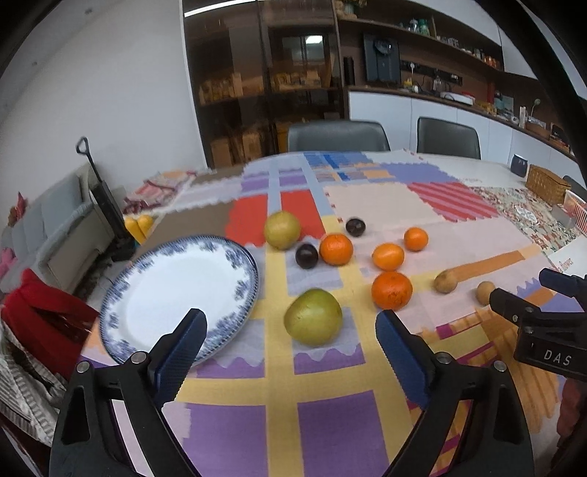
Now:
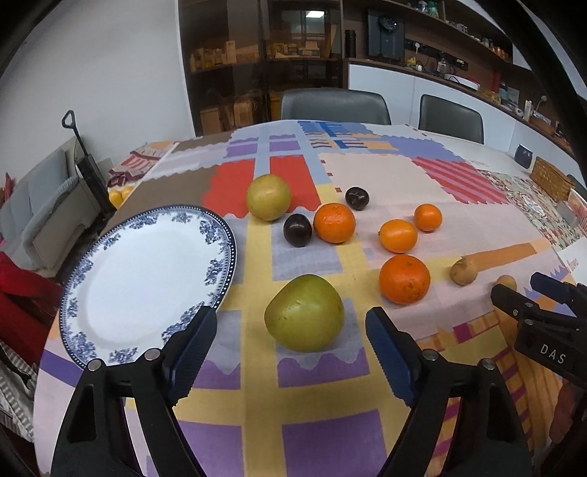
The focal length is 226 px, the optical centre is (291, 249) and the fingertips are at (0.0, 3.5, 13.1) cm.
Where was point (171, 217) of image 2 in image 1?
[199, 246]
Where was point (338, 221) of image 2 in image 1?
[339, 247]
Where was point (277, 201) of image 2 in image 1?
[289, 232]
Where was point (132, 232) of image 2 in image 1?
[164, 258]
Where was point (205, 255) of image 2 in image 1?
[233, 277]
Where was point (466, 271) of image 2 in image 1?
[446, 281]
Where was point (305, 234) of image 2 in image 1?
[313, 259]
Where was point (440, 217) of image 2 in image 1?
[425, 238]
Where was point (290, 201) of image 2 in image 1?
[299, 232]
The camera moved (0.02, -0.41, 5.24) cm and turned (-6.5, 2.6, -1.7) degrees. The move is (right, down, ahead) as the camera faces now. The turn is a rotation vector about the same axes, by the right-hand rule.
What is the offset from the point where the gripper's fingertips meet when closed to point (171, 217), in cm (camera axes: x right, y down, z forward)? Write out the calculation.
Match in image 1: (199, 246)
Lens distortion: too large to triangulate
Depth ≈ 24.4 cm
Right of the camera ≈ -14.5 cm
Down from the camera ≈ -3.9 cm
From the fingertips = (right, down, depth) − fingertips = (-14.5, -3.9, 24.4) − (0.0, 3.5, 13.1) = (-14.5, -7.4, 11.3) cm
Between the fingers? no
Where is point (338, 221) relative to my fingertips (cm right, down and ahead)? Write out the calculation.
Match in image 1: (339, 247)
Lens distortion: small
Without the rotation = (339, 247) rotated by (6.5, -2.6, 1.7) degrees = (329, 223)
Parallax in x = 329 − 338 = -9 px, too small to triangulate
Depth ≈ 19.5 cm
Right of the camera ≈ 4.2 cm
Down from the camera ≈ -2.5 cm
From the fingertips = (right, down, depth) − fingertips = (4.2, -2.5, 19.5) − (0.0, 3.5, 13.1) = (4.2, -6.0, 6.4) cm
Between the fingers? no
